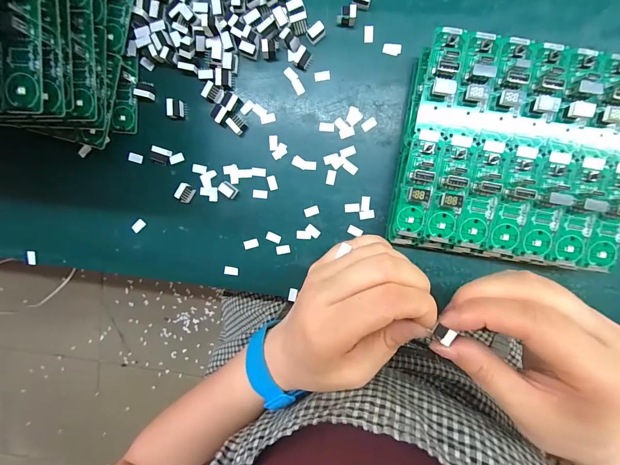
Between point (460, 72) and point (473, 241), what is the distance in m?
0.11

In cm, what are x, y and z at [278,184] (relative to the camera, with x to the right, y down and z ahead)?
(-2.5, -3.8, 25.5)

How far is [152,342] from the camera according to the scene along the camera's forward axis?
1050mm

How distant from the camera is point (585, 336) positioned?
139 mm

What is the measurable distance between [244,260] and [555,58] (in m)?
0.26

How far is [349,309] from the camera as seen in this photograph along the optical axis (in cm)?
15.8

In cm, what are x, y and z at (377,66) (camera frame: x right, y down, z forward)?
(5.1, -12.6, 24.1)

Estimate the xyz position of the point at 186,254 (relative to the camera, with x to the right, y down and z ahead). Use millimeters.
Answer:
(-102, 19, 265)

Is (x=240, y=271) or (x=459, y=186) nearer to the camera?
(x=459, y=186)

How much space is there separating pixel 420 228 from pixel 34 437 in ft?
5.07

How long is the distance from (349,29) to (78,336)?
4.167 ft

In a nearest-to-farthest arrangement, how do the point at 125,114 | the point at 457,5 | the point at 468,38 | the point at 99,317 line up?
the point at 468,38 < the point at 457,5 < the point at 125,114 < the point at 99,317

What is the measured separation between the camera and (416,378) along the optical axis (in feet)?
0.74

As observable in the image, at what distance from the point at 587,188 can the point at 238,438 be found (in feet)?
0.96

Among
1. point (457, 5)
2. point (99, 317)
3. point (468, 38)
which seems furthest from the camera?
point (99, 317)

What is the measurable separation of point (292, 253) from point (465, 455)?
16.8cm

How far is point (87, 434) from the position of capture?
1.13 m

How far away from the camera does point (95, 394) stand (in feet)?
3.57

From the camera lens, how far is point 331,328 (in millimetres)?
159

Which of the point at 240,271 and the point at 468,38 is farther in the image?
the point at 240,271

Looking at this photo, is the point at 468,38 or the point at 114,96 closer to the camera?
the point at 468,38

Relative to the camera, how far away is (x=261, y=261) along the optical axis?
264 millimetres

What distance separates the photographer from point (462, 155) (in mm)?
215
